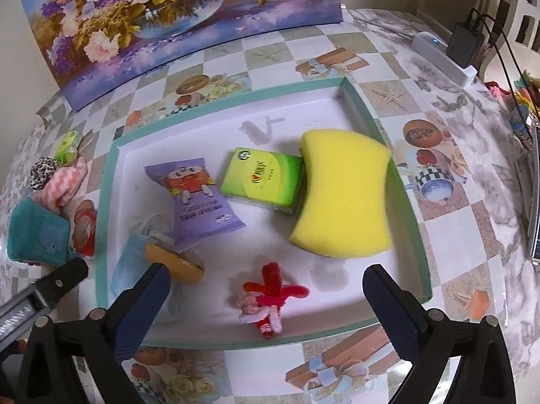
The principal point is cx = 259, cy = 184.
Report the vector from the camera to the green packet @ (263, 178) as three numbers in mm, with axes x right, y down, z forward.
(-1, -15, 189)
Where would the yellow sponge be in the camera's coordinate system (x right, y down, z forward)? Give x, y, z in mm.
(55, 14, 155)
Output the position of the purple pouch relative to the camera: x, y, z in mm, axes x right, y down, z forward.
(-50, 12, 186)
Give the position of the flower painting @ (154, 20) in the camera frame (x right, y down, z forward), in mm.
(-189, -304, 279)
